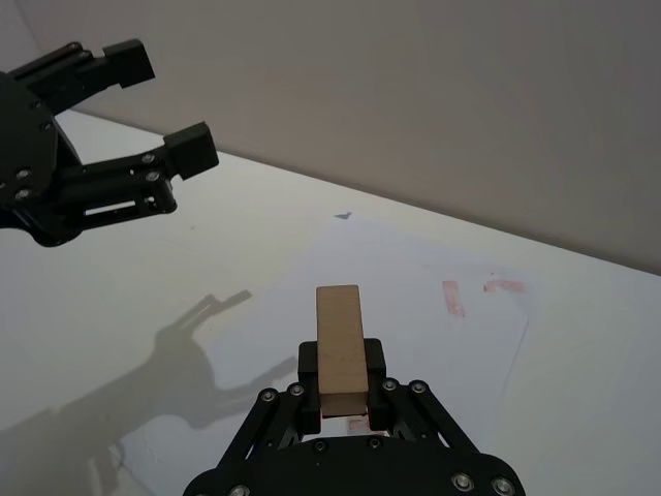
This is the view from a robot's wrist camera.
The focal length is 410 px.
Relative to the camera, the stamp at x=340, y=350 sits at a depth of 15.6 centimetres.
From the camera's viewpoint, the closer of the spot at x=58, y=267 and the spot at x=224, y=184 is the spot at x=58, y=267.
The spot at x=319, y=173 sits 49.7 centimetres from the camera.
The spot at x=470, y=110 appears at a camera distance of 35.5 centimetres.
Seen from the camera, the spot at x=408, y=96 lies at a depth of 37.8 centimetres.
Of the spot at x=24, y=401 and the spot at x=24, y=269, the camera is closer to the spot at x=24, y=401.
